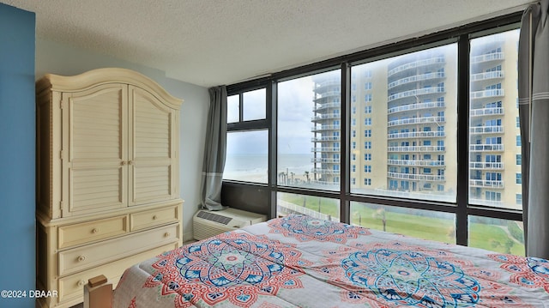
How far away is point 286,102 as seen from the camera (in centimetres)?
324

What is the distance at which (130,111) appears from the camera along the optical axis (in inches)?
90.0

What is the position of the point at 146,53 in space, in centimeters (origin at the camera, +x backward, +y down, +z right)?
(-254, -105, -134)

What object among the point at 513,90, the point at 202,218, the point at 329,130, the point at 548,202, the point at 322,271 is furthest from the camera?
the point at 202,218

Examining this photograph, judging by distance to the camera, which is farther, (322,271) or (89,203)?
(89,203)

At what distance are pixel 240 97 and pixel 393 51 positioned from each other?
2109 mm

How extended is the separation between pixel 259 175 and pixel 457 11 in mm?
2685

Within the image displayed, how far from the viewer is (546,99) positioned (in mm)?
1596

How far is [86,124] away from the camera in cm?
203

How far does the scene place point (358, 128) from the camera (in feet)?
8.61

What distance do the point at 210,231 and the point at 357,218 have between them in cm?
192

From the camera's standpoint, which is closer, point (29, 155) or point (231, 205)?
point (29, 155)

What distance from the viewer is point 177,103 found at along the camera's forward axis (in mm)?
2666

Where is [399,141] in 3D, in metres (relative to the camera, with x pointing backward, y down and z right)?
(-2.38, -0.13, 1.22)

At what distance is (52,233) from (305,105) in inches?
106

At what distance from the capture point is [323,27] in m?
2.00

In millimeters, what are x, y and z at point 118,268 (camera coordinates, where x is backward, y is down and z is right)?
(-2211, 1044, -1414)

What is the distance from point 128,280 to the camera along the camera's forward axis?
1198 millimetres

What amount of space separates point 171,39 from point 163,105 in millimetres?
668

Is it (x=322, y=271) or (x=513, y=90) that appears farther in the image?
(x=513, y=90)

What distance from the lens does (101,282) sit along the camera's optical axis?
108 centimetres

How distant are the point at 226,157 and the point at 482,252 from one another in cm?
317

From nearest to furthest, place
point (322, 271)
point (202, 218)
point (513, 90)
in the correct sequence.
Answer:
1. point (322, 271)
2. point (513, 90)
3. point (202, 218)
